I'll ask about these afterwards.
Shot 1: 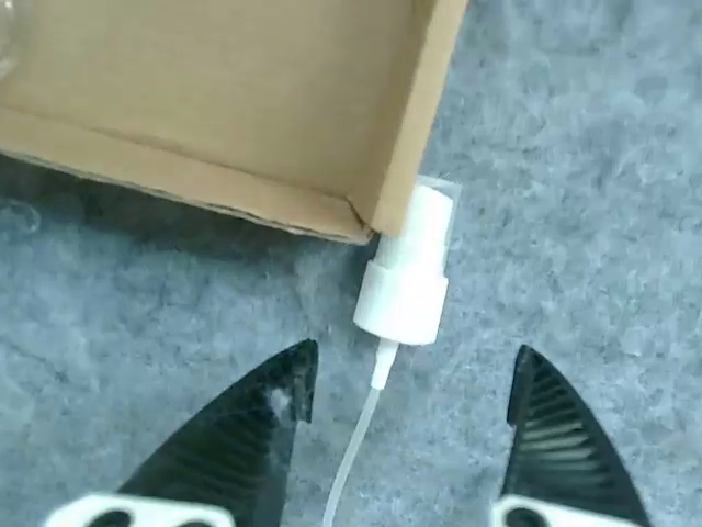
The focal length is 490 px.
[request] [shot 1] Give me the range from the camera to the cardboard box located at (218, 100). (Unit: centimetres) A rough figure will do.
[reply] 13 cm.
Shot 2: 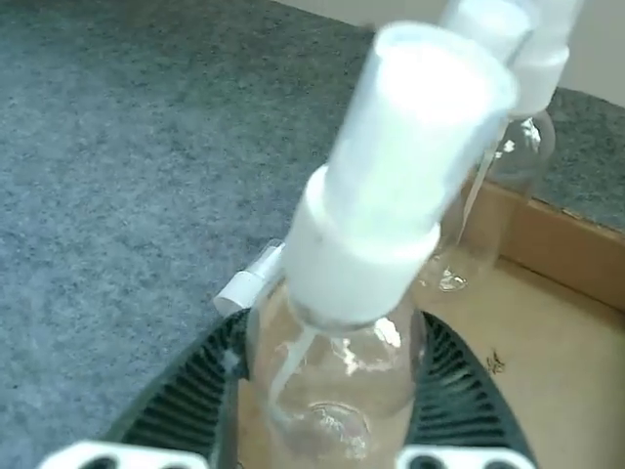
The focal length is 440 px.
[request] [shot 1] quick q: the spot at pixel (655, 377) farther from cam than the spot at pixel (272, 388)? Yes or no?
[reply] Yes.
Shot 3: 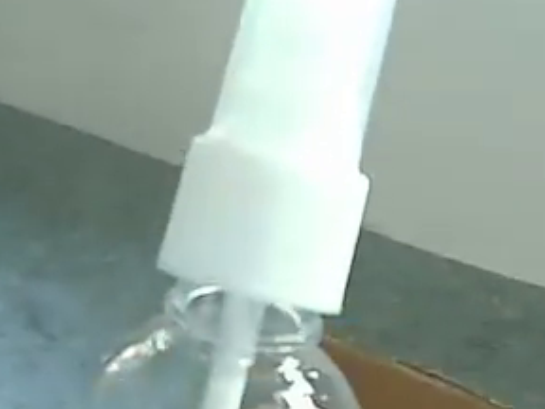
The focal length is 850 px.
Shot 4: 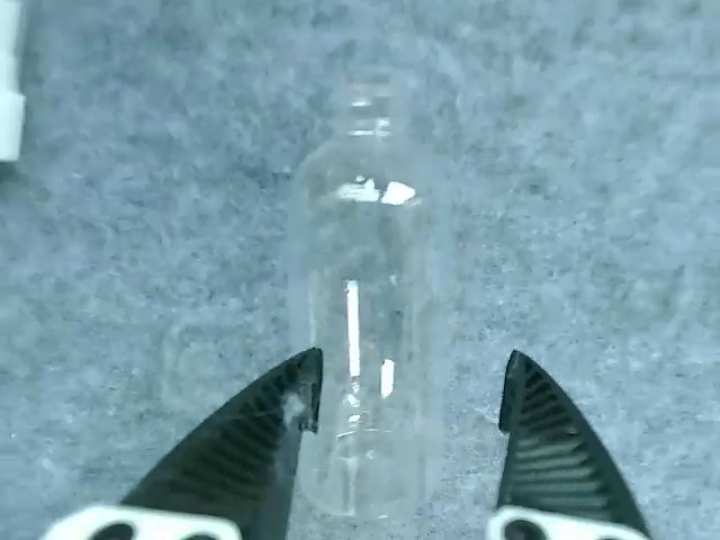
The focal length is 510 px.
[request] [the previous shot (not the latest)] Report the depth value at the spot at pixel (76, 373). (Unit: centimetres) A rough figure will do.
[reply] 38 cm.
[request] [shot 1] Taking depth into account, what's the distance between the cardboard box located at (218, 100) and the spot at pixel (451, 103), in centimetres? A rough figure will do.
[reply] 6 cm.
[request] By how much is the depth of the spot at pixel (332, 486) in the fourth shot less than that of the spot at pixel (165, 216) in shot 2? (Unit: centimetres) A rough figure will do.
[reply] 7 cm.
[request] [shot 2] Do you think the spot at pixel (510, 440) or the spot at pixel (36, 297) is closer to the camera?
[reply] The spot at pixel (510, 440).
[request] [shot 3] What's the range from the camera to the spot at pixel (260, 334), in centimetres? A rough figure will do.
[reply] 11 cm.
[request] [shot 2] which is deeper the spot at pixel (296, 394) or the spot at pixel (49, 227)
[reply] The spot at pixel (49, 227).
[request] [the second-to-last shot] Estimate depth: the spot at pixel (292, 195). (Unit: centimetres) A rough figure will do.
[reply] 10 cm.
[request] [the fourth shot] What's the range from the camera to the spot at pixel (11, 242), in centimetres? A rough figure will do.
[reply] 14 cm.
